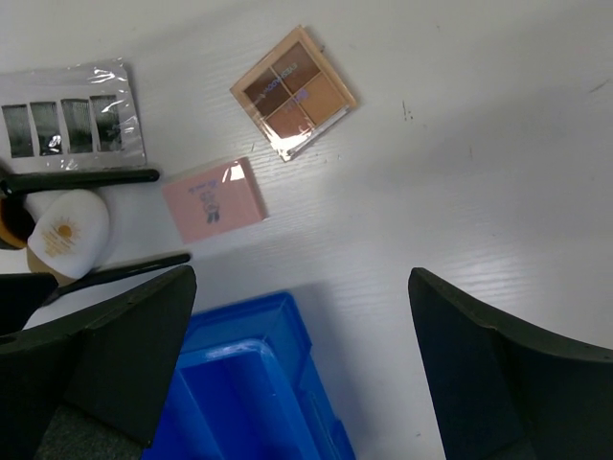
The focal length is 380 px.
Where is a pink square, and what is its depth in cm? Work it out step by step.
Position in the image: (215, 201)
Edges: (204, 173), (224, 231)
Size in the image = √((224 − 204)² + (231 − 173)²) = 61 px
Actual size ≈ 4.8 cm
Depth = focal length × actual size ÷ size in the image = 380 × 4.8 ÷ 61 = 29.9 cm
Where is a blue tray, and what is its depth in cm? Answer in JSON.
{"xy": [247, 400], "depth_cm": 35.0}
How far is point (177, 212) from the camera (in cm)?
30.7
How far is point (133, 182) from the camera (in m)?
0.31
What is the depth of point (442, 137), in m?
0.27
